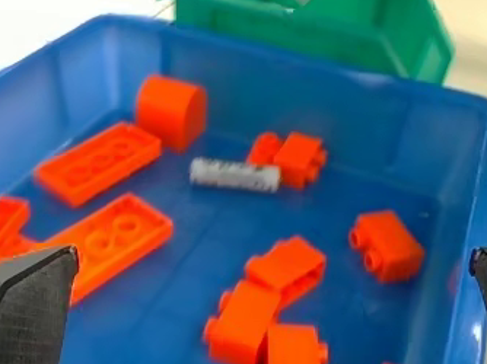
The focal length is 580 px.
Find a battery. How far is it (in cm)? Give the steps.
Position in the image: (235, 172)
Edge pixels: (189, 170), (279, 179)
Size in pixels = √((279 - 189)² + (179 - 170)²) = 90 px
True size ≈ 4.6 cm
Depth = focal length · true size / size in pixels = 580 · 4.6 / 90 = 29.6 cm
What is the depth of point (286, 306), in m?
0.24
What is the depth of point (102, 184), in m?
0.29
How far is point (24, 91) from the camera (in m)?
0.28
